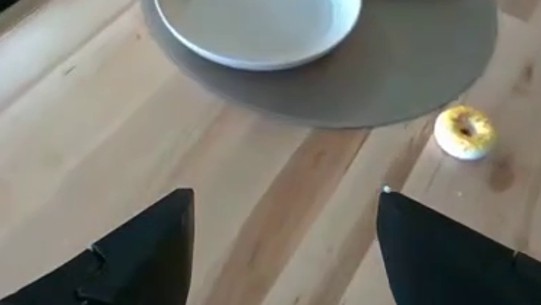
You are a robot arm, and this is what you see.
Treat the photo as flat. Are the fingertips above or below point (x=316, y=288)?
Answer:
In the photo, the fingertips are above point (x=316, y=288).
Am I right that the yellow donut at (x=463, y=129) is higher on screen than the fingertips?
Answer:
Yes.
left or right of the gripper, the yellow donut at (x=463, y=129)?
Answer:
Pretty sure it's right.
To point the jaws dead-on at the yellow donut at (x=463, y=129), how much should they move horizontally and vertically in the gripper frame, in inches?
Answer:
The gripper should go 6.7 in to the right and 3.2 in down.
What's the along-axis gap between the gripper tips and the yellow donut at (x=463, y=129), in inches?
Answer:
Estimated 11.3 in.
